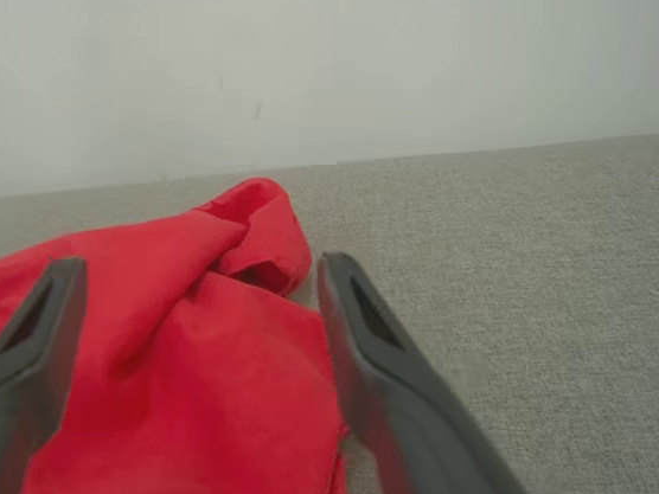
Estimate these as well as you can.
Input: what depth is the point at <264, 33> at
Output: ~52.1 cm
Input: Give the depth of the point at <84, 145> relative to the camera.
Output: ~57.8 cm
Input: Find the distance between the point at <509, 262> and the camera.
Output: ~30.8 cm
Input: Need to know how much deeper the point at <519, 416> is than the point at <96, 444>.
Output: ~4.3 cm
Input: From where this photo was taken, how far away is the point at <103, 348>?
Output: ~19.7 cm
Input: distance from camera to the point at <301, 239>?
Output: ~29.0 cm
